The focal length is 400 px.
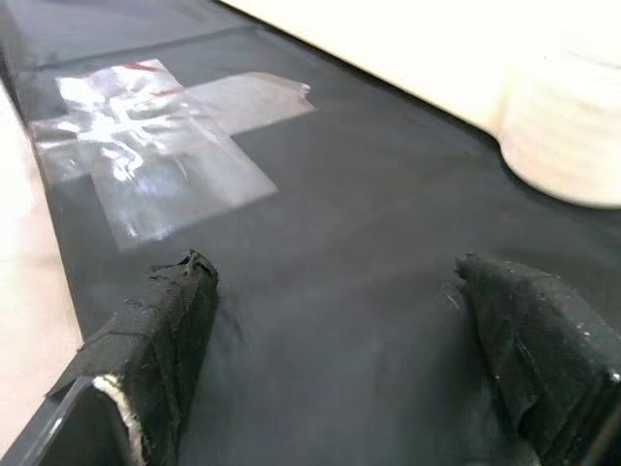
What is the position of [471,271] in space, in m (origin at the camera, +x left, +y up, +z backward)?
(-0.039, -0.008, -0.097)

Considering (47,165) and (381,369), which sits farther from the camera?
(47,165)

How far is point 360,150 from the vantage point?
18.0 centimetres

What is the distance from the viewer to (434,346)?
0.10 meters

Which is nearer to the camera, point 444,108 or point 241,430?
point 241,430

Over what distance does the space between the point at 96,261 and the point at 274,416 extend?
7.6 centimetres

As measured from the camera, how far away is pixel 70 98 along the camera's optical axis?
212 mm

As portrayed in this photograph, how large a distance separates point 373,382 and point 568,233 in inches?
3.84

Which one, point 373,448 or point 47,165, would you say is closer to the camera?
point 373,448

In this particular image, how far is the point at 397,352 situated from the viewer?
3.83 inches

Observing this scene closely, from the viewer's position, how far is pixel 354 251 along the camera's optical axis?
0.12m

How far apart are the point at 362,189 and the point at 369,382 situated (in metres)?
0.09

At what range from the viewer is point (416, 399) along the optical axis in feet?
0.29

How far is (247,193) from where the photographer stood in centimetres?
15.5

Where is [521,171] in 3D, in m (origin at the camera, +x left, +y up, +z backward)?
(-0.084, 0.027, -0.158)

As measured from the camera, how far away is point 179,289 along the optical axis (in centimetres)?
7.8

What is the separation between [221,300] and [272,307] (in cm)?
1.4

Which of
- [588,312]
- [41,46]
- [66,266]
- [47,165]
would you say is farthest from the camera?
[41,46]

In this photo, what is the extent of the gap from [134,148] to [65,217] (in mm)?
48

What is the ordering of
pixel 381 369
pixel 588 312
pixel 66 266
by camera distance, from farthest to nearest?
1. pixel 66 266
2. pixel 381 369
3. pixel 588 312

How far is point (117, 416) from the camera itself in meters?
0.06

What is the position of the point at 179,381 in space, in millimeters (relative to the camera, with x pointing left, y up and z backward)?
(26, -27, -74)

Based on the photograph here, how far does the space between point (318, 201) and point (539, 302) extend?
0.09 meters
